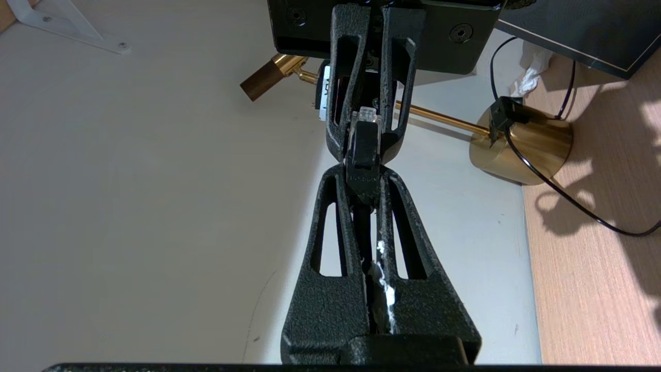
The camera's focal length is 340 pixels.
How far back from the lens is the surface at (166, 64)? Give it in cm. about 59.3 centimeters
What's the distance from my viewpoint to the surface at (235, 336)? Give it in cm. about 41.2 centimeters
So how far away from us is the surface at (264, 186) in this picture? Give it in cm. about 52.2 centimeters
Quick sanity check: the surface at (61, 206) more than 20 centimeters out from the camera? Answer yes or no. yes
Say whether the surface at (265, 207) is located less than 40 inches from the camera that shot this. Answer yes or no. yes
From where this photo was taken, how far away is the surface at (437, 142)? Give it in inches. about 25.8 inches
